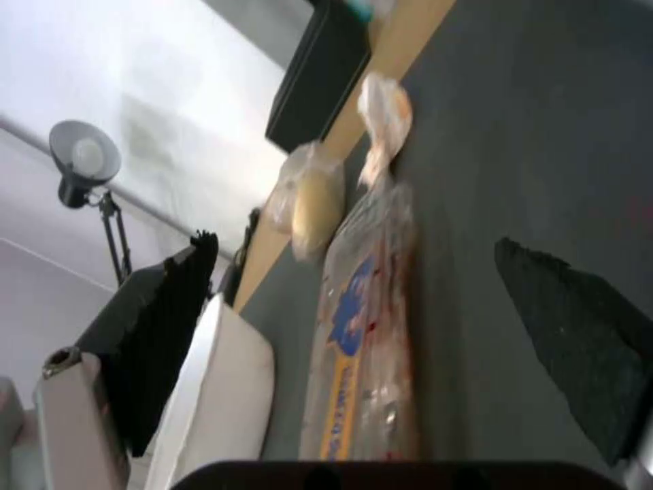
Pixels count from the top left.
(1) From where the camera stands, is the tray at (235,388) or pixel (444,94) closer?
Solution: pixel (444,94)
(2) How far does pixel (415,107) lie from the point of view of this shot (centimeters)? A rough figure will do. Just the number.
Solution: 33
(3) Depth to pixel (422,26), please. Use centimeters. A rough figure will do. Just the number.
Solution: 39
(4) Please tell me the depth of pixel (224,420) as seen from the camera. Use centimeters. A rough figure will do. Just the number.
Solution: 35
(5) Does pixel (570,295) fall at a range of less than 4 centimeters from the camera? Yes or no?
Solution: no
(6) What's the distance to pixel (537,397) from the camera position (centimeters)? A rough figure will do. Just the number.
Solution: 15
